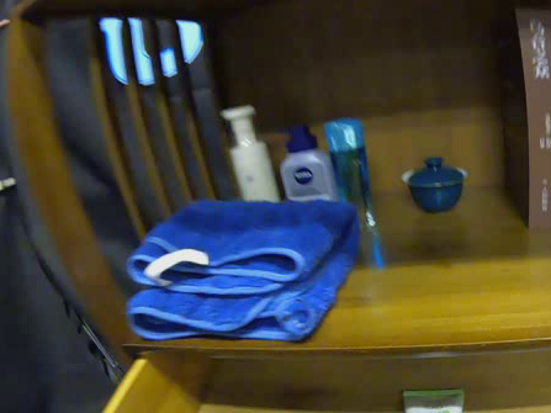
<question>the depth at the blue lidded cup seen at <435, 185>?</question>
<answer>Close to 41.3 cm.</answer>
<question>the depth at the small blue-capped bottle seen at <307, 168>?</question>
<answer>Close to 47.2 cm.</answer>
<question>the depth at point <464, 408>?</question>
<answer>Close to 27.4 cm.</answer>
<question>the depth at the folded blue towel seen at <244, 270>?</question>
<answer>Close to 30.5 cm.</answer>
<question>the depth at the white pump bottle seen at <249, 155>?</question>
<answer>Close to 47.0 cm.</answer>
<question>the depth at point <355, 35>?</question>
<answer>Close to 49.9 cm.</answer>
